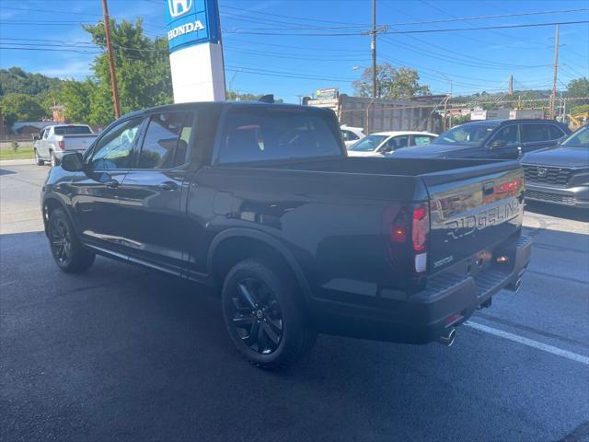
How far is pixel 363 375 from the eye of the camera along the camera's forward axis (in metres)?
3.27

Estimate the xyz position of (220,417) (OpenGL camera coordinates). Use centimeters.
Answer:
(-44, -117, -277)

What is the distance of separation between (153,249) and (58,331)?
104cm

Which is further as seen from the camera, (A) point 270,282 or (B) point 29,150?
(B) point 29,150

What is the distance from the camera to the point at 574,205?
25.3 ft

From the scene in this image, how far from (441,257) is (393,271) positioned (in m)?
0.34

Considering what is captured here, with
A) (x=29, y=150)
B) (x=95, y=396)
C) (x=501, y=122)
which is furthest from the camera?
(x=29, y=150)

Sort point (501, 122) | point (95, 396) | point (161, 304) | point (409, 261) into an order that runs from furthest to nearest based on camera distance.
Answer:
point (501, 122), point (161, 304), point (95, 396), point (409, 261)

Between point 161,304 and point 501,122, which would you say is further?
point 501,122

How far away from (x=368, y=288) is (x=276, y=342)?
899 mm

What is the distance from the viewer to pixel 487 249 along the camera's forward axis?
3203 millimetres

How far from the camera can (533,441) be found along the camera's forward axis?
2529 millimetres

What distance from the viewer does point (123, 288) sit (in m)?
5.01

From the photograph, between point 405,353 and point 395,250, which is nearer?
point 395,250

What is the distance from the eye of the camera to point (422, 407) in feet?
9.39

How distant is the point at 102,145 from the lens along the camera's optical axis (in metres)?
4.75

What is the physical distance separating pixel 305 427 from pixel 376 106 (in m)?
25.1

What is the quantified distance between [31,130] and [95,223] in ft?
256

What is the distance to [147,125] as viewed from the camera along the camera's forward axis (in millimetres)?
4117

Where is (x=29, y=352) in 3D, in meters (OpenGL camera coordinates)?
(-2.04, -1.01, -3.60)

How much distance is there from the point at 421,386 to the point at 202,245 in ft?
6.00

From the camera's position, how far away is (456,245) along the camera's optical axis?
2793mm

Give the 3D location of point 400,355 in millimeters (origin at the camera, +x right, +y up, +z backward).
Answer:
(806, -1022, -3543)
